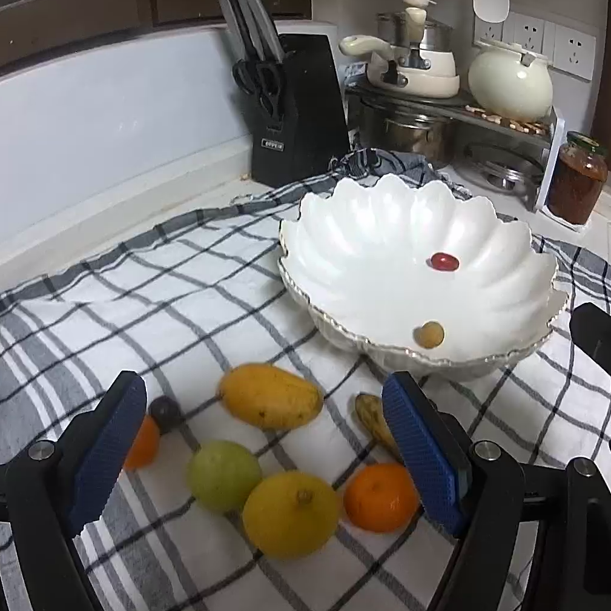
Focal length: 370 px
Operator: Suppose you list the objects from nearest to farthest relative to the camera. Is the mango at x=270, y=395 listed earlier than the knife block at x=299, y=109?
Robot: yes
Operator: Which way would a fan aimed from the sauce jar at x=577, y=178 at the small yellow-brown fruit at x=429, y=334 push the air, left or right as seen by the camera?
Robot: left
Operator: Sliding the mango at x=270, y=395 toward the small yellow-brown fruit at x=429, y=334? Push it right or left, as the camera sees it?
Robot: right
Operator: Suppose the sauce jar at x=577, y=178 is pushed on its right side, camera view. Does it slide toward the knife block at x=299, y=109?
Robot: yes
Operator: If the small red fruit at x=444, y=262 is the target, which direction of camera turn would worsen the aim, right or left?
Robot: left
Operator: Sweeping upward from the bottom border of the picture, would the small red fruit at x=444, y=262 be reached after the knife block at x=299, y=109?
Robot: no
